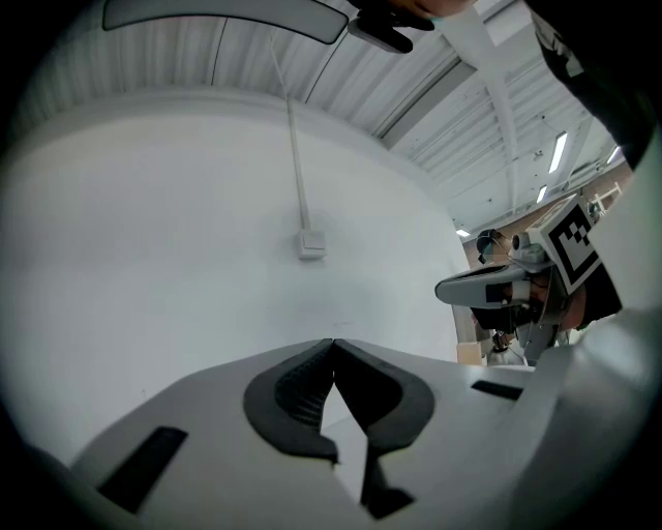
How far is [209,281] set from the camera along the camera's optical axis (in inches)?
12.95

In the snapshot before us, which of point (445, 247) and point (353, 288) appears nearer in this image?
point (353, 288)

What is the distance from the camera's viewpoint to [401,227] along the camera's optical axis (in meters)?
0.84

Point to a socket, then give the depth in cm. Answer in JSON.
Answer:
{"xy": [309, 243], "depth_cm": 45.6}

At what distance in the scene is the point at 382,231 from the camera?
729mm

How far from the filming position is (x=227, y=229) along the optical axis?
386 mm

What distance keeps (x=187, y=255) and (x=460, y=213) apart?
385.8 cm

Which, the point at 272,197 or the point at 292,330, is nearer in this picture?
the point at 292,330

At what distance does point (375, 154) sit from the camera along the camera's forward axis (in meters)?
1.03

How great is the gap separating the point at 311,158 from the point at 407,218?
2.174 feet

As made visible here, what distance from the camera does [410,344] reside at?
0.60m

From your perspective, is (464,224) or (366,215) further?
(464,224)

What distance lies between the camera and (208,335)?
0.955ft

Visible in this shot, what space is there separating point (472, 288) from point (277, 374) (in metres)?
0.19

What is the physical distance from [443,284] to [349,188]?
0.67 metres

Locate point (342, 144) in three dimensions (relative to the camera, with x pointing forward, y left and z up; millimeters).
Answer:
(842, -68, 754)

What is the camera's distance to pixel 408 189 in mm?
1098

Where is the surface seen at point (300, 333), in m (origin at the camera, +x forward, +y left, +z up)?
(0.404, 0.087, -0.193)
